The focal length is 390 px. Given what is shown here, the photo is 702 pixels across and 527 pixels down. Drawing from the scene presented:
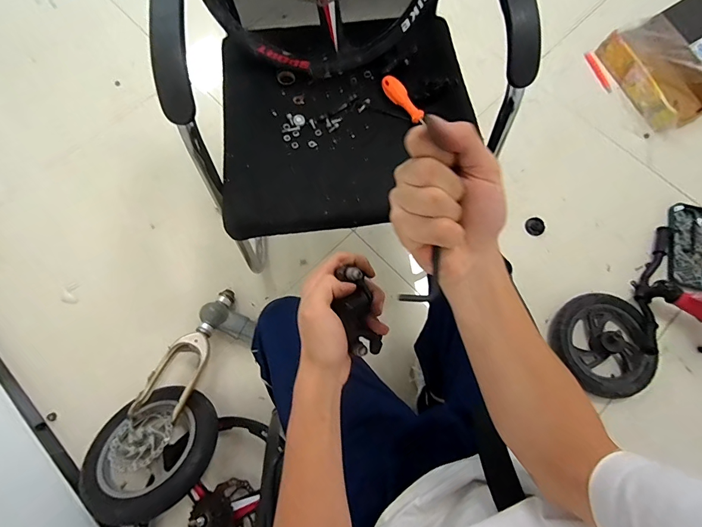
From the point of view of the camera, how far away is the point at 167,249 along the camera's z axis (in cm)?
112.4

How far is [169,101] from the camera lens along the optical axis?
1.767ft

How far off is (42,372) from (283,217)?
2.758ft

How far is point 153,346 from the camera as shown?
1.04 metres

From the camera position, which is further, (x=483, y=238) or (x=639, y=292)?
(x=639, y=292)

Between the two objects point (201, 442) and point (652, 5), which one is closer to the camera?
point (201, 442)

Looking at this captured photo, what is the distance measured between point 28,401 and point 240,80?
0.96m

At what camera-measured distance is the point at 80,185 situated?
46.83 inches

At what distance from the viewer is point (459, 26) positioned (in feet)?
4.62

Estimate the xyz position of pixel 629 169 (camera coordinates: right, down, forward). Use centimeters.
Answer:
(85.3, -28.7, 119.8)

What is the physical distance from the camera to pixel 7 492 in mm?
718

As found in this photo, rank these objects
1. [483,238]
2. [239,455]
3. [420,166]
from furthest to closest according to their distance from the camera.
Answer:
1. [239,455]
2. [483,238]
3. [420,166]

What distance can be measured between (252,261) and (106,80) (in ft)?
2.99

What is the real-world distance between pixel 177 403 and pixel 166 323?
23.3 centimetres

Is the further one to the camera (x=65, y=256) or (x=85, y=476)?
(x=65, y=256)

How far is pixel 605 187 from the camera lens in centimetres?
116.7

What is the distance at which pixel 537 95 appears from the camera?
123.5 cm

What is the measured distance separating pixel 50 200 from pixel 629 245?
1.69 meters

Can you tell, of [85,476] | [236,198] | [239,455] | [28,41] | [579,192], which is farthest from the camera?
[28,41]

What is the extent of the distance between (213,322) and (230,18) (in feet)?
2.23

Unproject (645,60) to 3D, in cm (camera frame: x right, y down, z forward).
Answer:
(92.1, -63.5, 122.6)

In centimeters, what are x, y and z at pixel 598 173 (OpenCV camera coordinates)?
(74.4, -27.0, 117.9)

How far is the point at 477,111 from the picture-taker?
56.66 inches
